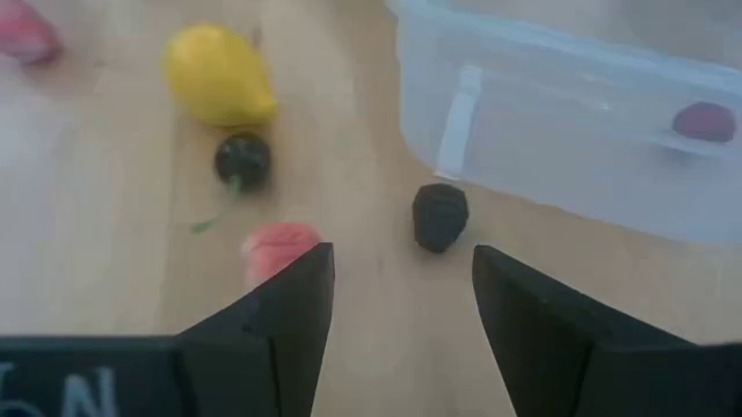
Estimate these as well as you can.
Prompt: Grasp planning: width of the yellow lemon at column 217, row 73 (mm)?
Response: 42mm

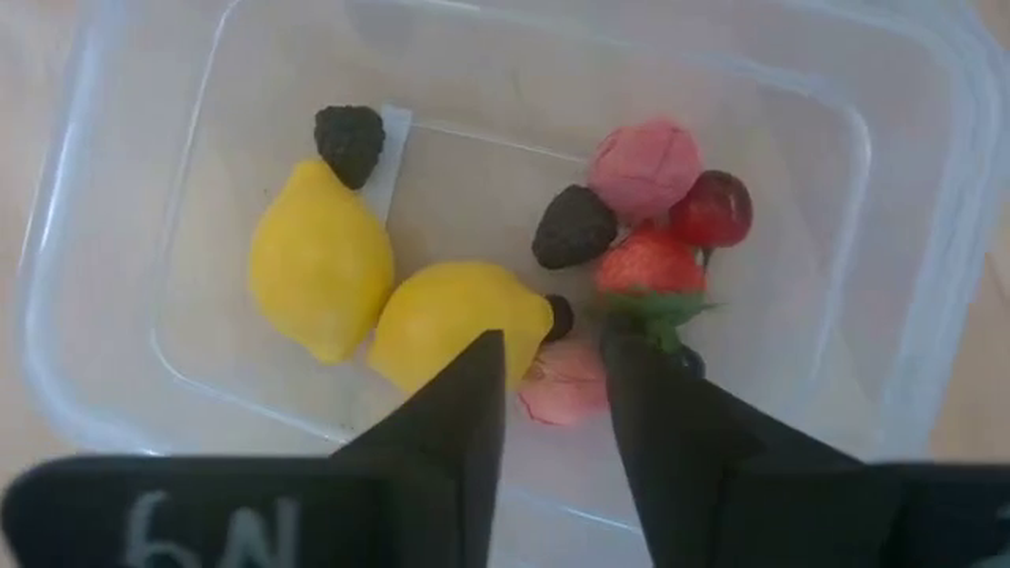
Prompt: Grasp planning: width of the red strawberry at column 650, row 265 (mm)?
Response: 25mm

